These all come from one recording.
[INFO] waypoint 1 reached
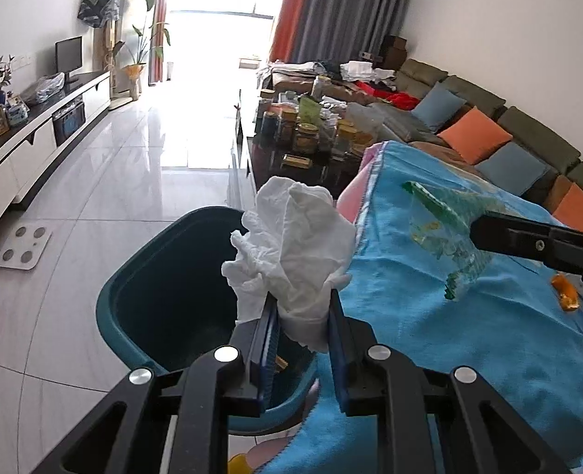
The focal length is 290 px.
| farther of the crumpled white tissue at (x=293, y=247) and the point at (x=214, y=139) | The point at (x=214, y=139). |
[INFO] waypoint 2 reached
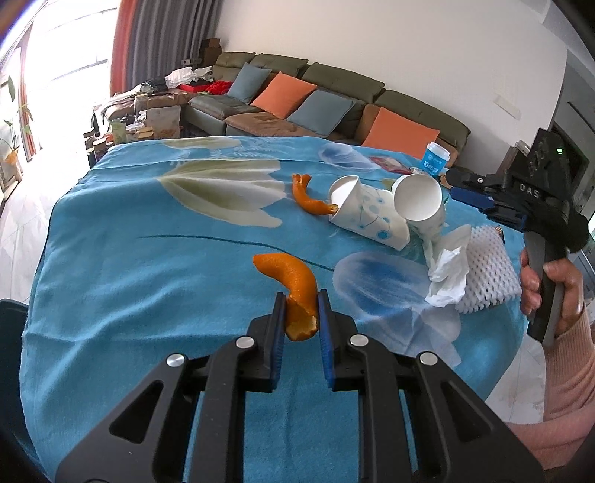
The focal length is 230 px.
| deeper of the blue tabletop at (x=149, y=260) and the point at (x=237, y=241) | The point at (x=237, y=241). |
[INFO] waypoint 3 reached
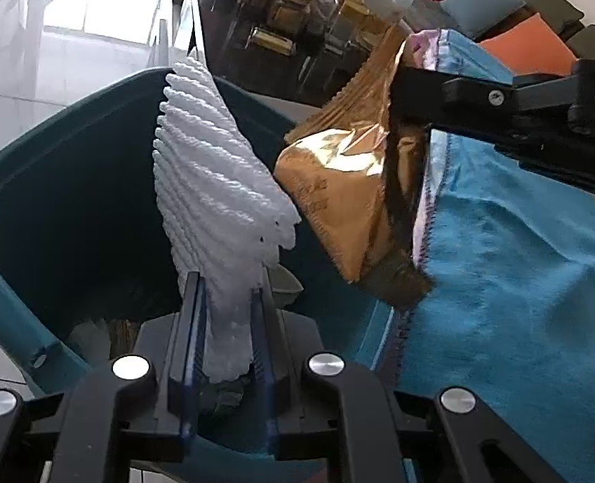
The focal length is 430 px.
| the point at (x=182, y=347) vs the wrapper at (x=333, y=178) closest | The point at (x=182, y=347). |
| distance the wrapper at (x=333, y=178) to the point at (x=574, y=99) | 7.7 centimetres. |
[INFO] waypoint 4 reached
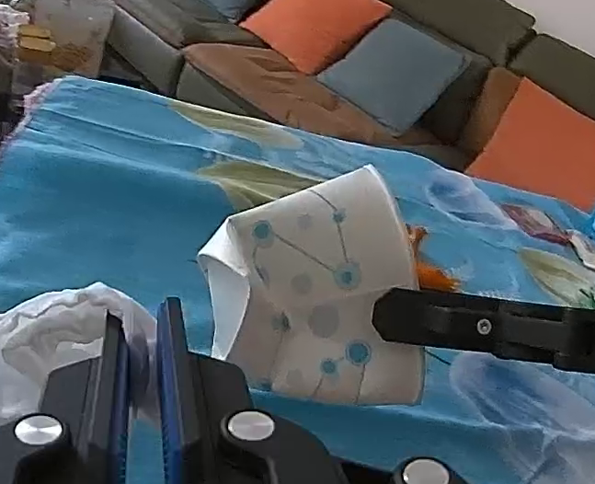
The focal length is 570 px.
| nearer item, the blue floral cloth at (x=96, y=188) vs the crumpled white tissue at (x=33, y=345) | The crumpled white tissue. |
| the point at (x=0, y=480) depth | 6.3 centimetres. |
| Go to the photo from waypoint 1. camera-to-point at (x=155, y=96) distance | 256.6 centimetres. |
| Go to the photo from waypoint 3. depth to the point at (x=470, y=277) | 17.5 centimetres. |
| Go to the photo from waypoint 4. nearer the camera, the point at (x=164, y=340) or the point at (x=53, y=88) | The point at (x=164, y=340). |
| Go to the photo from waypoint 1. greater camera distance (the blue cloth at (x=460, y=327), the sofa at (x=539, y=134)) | The sofa. |
